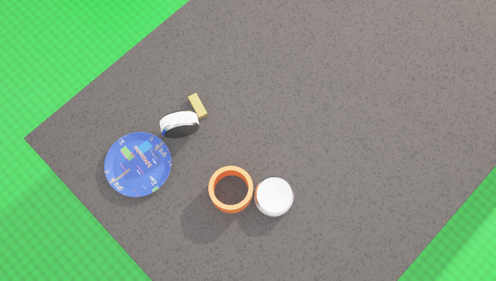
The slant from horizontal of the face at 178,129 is 90°.
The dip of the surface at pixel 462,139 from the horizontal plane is 0°.
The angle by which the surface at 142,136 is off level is 35°.
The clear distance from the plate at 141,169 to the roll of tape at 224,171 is 10 cm.
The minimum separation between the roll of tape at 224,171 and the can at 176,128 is 11 cm.
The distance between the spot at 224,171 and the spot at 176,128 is 14 cm.
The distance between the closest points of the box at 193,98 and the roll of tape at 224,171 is 14 cm.
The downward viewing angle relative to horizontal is 73°.
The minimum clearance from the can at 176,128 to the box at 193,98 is 1 cm.
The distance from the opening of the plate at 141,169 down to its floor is 1 cm.
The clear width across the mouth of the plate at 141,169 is 15 cm.
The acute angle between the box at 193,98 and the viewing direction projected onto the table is 29°.
